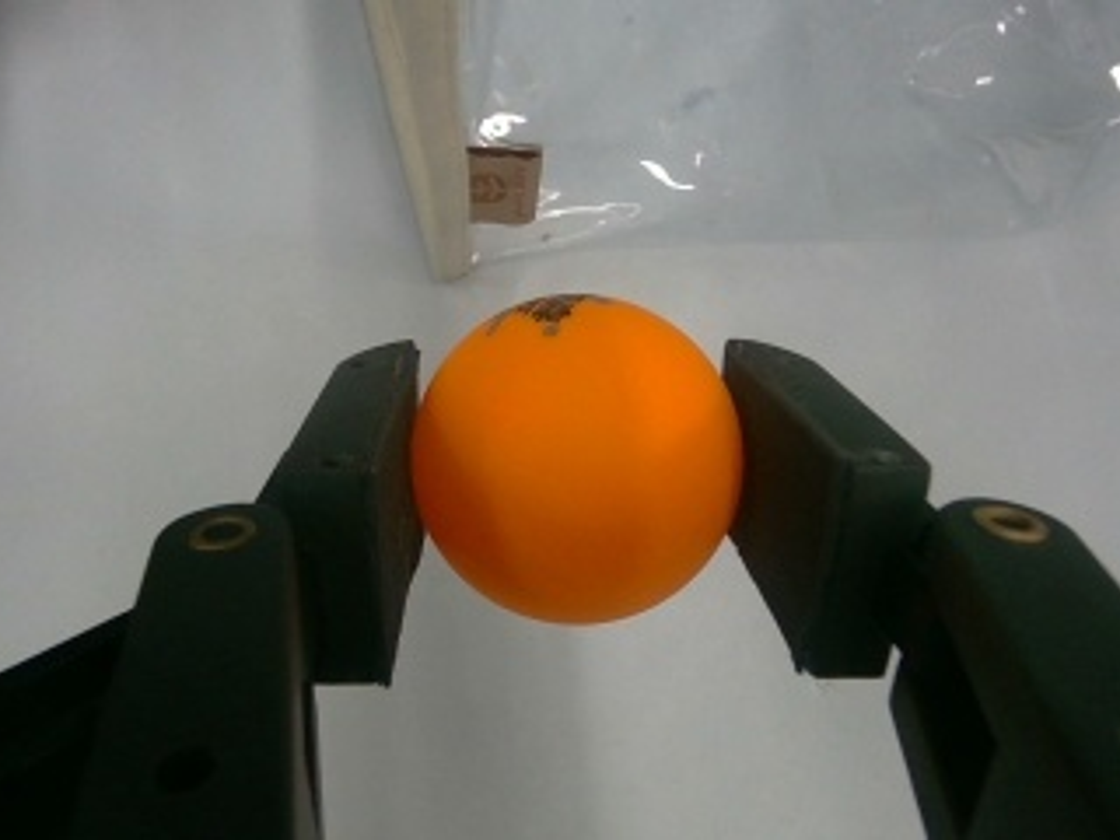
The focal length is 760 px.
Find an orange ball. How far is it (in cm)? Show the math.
Position in the image: (575, 463)
Opposite edges: (414, 458), (740, 458)
Span in pixels = 740 - 414 = 326 px
Physical span ~ 4.0 cm
Depth = focal length * physical span / span in pixels = 760 * 4.0 / 326 = 9.3 cm
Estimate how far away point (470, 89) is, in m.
0.246
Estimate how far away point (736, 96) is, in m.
0.235
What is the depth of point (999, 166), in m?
0.225
